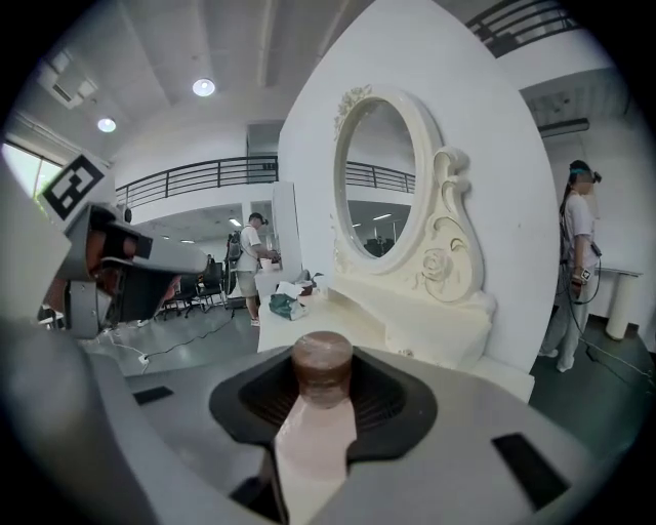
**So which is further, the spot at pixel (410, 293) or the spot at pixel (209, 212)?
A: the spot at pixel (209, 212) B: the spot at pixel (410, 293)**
A

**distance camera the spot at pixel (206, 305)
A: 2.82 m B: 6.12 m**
A

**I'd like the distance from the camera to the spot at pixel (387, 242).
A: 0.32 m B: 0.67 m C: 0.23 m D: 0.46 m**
D

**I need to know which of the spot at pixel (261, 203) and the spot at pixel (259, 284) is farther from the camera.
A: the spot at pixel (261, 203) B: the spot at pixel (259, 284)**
A

